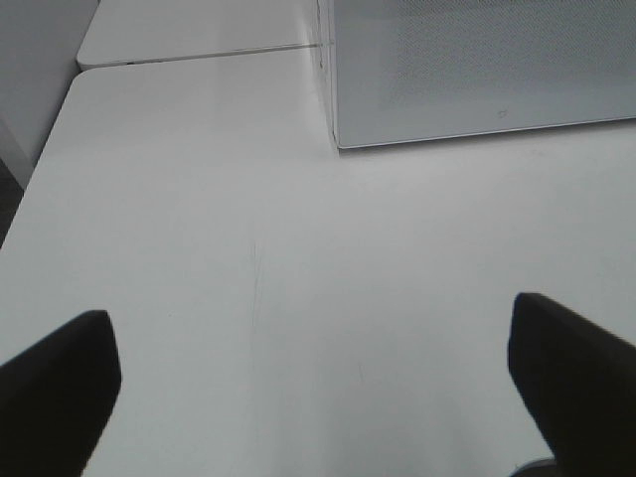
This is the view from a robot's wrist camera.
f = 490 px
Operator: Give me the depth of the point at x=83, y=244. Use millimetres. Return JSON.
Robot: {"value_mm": 472}
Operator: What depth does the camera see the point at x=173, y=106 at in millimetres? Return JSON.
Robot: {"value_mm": 602}
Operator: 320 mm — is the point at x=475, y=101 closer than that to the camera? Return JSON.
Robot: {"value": false}
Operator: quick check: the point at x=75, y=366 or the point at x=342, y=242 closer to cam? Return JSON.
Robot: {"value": "point at x=75, y=366"}
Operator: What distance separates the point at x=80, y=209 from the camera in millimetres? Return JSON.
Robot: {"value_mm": 502}
